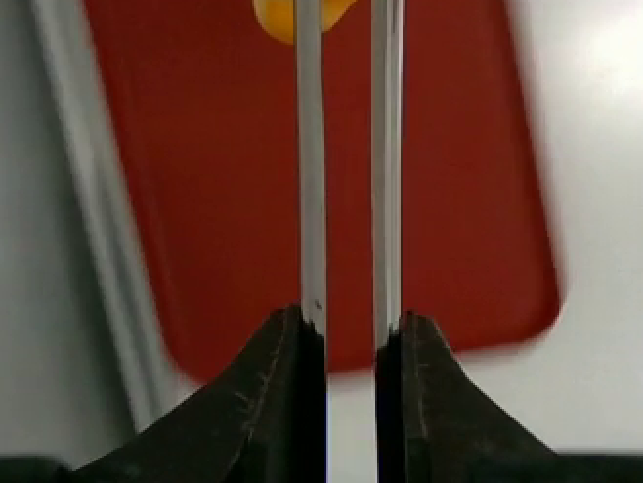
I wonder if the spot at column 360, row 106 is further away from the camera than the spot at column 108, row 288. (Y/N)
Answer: N.
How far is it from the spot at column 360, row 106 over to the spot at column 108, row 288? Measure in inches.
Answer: 8 inches.
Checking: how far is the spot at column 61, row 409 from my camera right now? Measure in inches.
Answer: 19 inches.
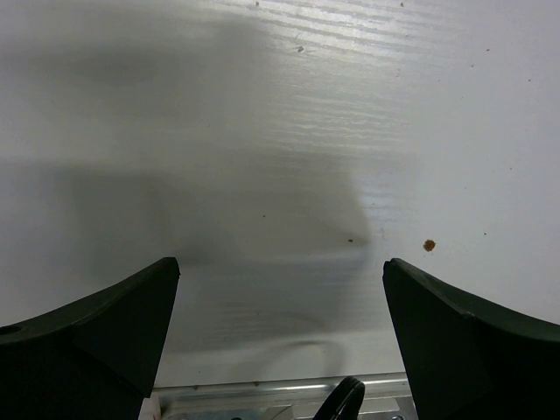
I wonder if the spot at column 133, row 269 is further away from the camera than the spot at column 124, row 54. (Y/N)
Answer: Y.
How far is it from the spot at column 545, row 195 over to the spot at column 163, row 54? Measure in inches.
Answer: 7 inches.
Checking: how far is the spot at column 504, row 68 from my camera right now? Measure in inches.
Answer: 5 inches.
